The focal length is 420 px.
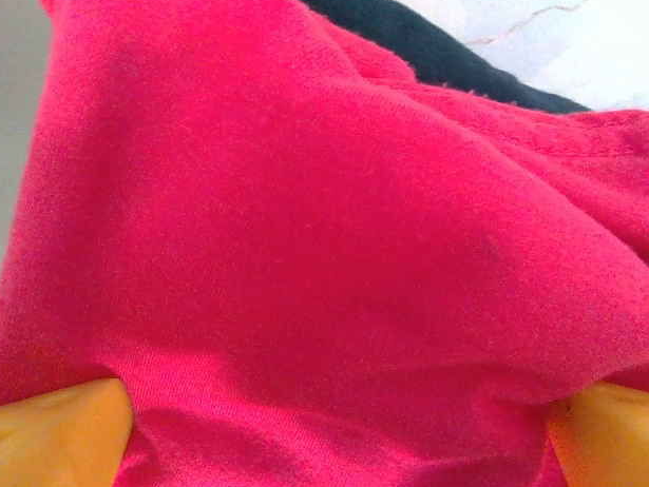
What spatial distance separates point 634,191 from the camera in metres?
0.092

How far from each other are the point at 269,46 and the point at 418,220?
0.050 m

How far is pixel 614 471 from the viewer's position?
7.2cm

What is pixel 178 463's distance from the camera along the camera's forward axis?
0.319 ft

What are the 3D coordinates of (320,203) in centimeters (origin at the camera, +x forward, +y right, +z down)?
(8.9, -0.1, -0.8)

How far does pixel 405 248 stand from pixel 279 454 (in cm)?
5.7

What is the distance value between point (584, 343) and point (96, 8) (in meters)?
0.119

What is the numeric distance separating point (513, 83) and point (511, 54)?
1.27 inches

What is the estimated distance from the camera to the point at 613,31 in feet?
0.415

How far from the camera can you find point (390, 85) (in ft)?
0.320

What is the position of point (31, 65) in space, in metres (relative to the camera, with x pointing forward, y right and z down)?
(0.116, -0.082, -0.050)

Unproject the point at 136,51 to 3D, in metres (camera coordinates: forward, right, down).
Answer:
(0.088, -0.040, -0.041)

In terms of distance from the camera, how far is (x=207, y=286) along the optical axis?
9.1cm

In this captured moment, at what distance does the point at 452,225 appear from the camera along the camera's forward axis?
8.4cm

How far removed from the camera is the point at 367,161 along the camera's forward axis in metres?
0.086

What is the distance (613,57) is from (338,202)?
107 mm

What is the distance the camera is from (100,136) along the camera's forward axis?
8.8 cm

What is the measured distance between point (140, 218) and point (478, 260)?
72 millimetres
